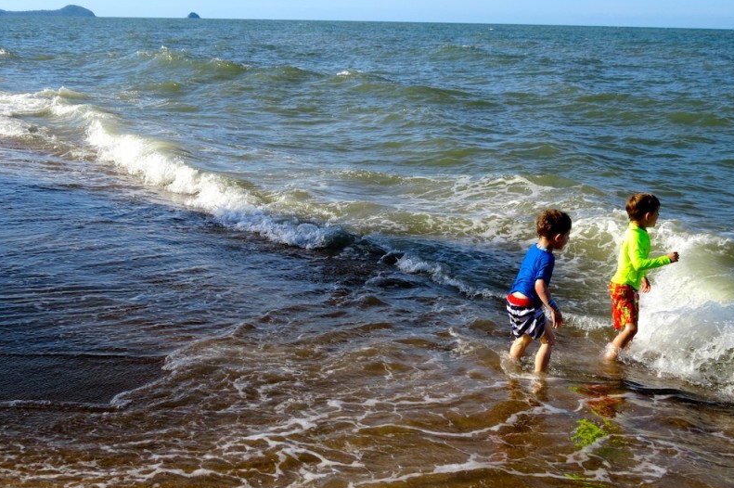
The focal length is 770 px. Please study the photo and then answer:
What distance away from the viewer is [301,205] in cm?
1113

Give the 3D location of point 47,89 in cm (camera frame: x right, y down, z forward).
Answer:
(-1022, -495, 2424)

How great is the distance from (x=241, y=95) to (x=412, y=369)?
20224mm

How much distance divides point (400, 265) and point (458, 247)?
1.18m

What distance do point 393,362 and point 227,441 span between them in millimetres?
1848

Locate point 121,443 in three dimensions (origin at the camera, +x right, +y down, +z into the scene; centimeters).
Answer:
(-148, 120, 457)

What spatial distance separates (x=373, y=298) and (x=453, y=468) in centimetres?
328

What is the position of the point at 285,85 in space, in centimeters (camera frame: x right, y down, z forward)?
(-287, -556, 2694)

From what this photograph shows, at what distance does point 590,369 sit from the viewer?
6513 mm

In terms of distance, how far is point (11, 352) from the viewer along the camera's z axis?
5691 mm

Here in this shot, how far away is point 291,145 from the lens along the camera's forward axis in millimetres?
16600

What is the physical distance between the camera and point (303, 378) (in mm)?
5749

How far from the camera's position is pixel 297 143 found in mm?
16870

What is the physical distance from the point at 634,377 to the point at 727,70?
3008 centimetres

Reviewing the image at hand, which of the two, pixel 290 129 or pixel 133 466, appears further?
pixel 290 129

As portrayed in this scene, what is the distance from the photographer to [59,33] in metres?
74.1

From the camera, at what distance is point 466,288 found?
27.3 ft

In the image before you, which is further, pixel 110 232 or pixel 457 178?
pixel 457 178

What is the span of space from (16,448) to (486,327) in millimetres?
4229

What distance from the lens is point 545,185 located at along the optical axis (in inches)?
505

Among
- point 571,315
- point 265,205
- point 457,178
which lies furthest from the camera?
point 457,178

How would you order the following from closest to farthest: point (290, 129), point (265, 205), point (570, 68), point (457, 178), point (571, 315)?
point (571, 315) < point (265, 205) < point (457, 178) < point (290, 129) < point (570, 68)

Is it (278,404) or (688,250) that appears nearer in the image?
(278,404)
